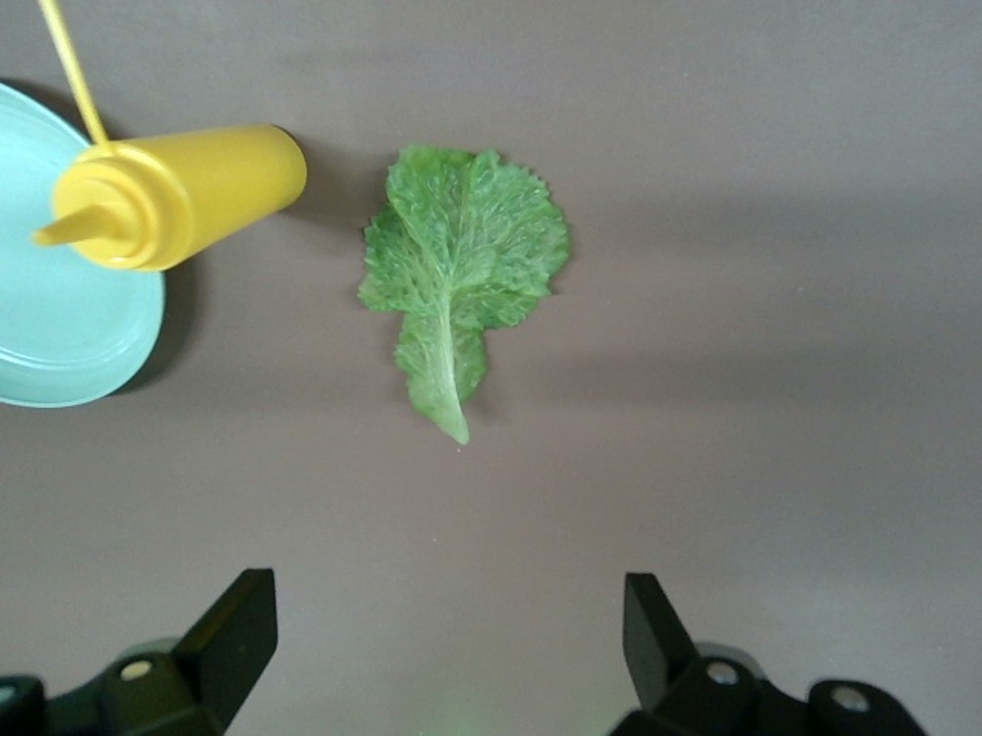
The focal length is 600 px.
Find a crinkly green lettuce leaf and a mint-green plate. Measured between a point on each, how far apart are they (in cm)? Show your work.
Crinkly green lettuce leaf: at (461, 269), depth ≈ 34.3 cm
Mint-green plate: at (62, 330), depth ≈ 38.2 cm
Difference in the image plane ≈ 26.4 cm
Depth difference = 38.2 − 34.3 = 3.9 cm
Total distance = √(difference in the image plane² + depth difference²) = √(26.4² + 3.9²) = 26.7 cm
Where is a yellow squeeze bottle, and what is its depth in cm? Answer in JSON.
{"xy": [177, 197], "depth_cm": 21.5}
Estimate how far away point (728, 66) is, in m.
0.312
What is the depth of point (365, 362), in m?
0.393
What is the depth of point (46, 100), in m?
0.331
